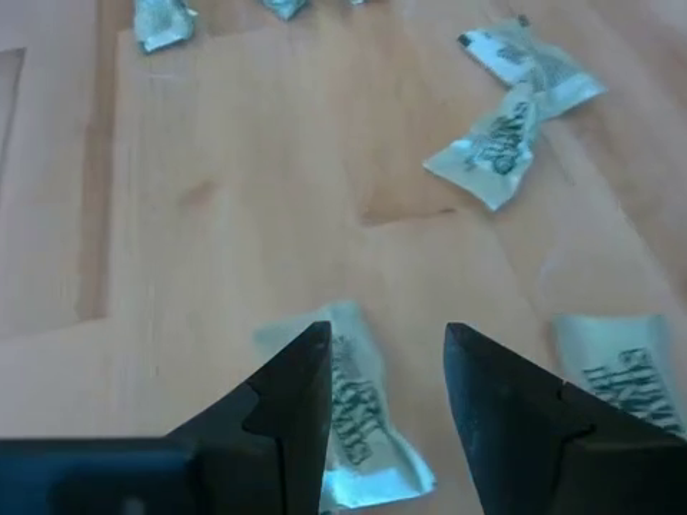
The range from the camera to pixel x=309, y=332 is 10 centimetres.
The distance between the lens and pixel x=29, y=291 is 16 centimetres.
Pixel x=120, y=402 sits 14 centimetres from the camera.
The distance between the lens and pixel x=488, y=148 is 17 centimetres.
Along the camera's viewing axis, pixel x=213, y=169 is 18 centimetres out.
